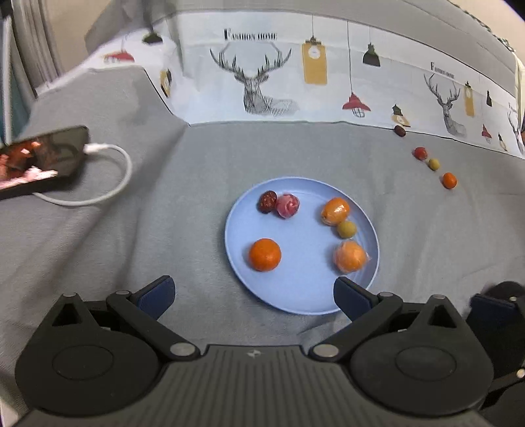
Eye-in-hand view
please estimate depth for the orange fruit seen at (265, 252)
About 27.8 cm.
With the gripper opened to 6.6 cm, will the orange fruit seen at (265, 252) fit between the fingers? Return a boolean.
True
Give me the depth of the pale blue plate.
It's roughly 28.3 cm from the lens.
